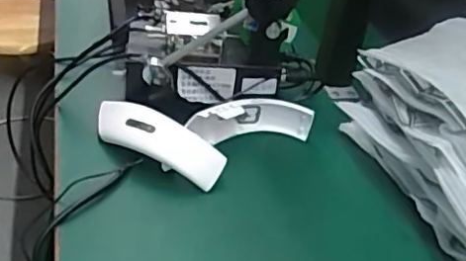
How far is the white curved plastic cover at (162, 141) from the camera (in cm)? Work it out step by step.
Opposite edges: (99, 111), (222, 172)
Physical size ≈ 15.4 cm
Apparent size = √((222 - 99)² + (172 - 111)²) = 137 px
Focal length ≈ 600 px
Distance from the camera = focal length × physical size / apparent size = 600 × 15.4 / 137 = 67.4 cm
